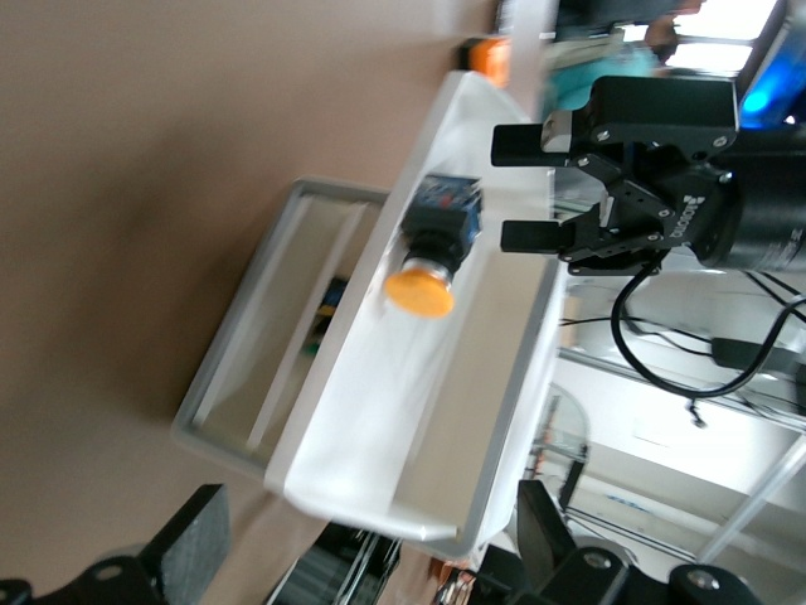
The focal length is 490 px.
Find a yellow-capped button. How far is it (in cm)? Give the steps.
Location: (418, 290)
Edges: (385, 280), (454, 303)
Apparent size = √((454 - 385)² + (303 - 280)²) = 73 px
Actual size ≈ 3.8 cm
Depth = focal length × actual size / apparent size = 490 × 3.8 / 73 = 25.5 cm
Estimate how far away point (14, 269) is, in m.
0.296
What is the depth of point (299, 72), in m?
0.478
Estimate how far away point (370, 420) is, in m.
0.304
